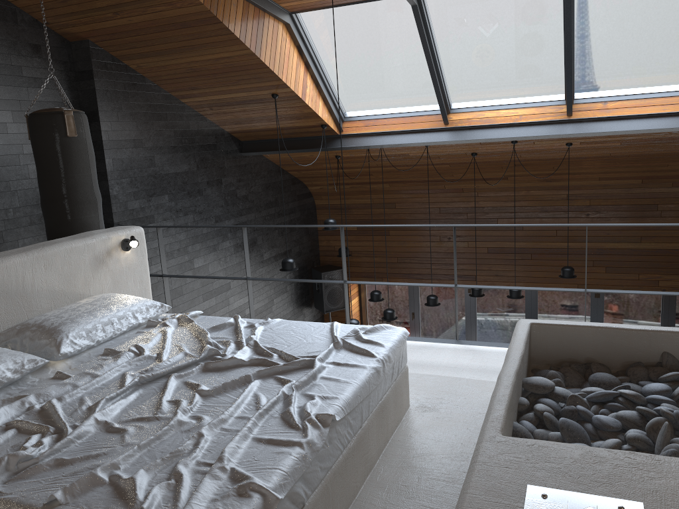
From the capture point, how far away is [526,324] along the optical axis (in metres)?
3.11

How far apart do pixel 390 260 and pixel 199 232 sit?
146 inches

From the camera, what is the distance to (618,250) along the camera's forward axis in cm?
829

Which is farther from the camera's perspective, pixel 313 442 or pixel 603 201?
pixel 603 201

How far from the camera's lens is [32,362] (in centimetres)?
266

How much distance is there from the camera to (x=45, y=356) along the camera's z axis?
9.38 feet

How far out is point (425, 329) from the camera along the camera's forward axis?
10.1 m

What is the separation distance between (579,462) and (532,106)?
5.26 metres

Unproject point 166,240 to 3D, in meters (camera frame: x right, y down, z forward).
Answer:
(-1.87, -0.13, 6.33)

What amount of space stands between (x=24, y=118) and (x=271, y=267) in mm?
4165

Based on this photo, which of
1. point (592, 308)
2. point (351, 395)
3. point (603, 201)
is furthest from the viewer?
point (592, 308)

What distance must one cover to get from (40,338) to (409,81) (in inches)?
192

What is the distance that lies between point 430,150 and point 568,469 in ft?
19.9

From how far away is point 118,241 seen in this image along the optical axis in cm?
383

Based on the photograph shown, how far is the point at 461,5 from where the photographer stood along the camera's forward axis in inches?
217

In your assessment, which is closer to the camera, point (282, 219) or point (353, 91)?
point (353, 91)

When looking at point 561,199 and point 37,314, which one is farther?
point 561,199

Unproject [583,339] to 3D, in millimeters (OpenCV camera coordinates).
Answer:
(1266, 444, 3048)

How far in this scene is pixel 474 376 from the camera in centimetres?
391

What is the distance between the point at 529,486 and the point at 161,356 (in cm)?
178

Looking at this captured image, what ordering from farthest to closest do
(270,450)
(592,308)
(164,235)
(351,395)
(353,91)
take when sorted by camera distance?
(592,308) → (353,91) → (164,235) → (351,395) → (270,450)

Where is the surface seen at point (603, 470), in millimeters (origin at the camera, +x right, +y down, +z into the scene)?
(789, 650, 1755)

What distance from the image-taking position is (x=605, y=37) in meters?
5.52
